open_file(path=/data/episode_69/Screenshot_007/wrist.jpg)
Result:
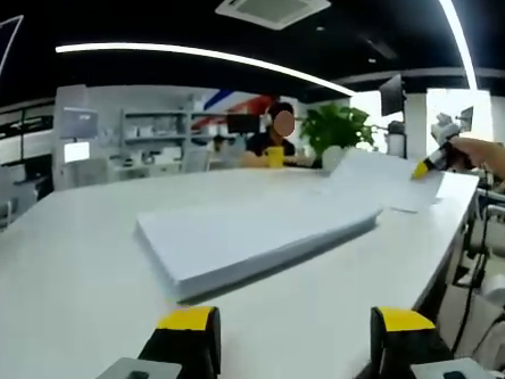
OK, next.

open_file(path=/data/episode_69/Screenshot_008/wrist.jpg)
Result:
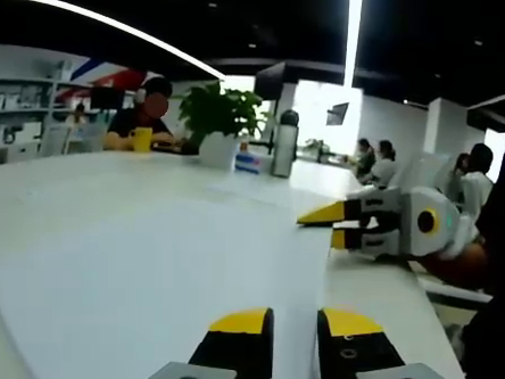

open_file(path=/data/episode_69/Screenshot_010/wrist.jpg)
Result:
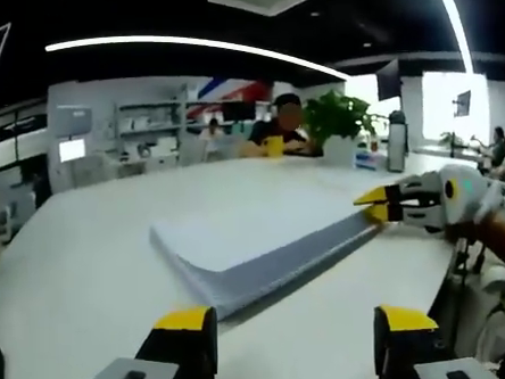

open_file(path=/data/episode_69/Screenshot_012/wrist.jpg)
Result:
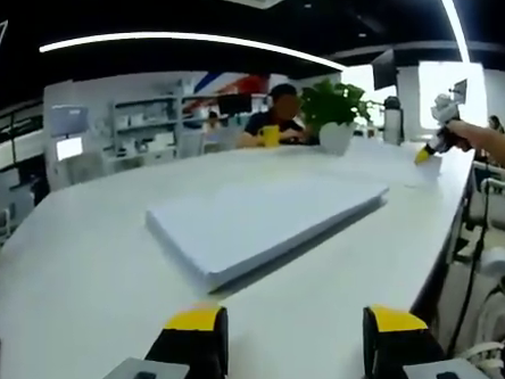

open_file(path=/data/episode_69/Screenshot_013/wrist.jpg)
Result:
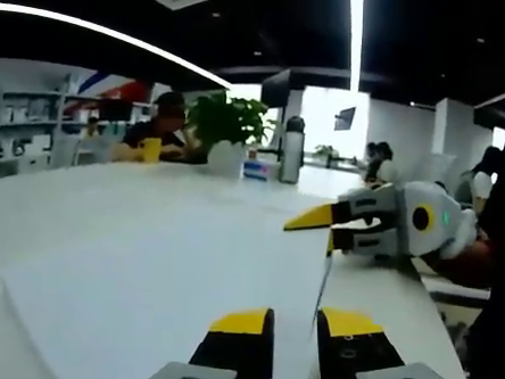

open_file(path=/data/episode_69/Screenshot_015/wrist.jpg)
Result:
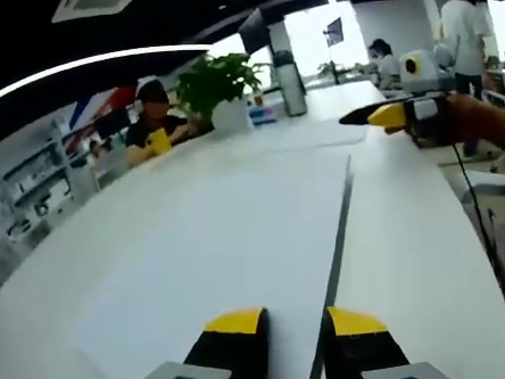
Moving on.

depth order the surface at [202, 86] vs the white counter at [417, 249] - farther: The surface at [202, 86].
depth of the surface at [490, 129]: 0.21 m.
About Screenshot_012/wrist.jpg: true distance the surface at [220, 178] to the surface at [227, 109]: 3.68 m.
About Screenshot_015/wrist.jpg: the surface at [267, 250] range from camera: 0.17 m.
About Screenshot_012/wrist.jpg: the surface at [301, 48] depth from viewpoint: 4.89 m.
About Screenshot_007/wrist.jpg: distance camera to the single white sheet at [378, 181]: 0.51 m.
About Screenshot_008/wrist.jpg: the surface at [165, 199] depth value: 0.37 m.
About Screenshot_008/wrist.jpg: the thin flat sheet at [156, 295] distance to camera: 0.15 m.
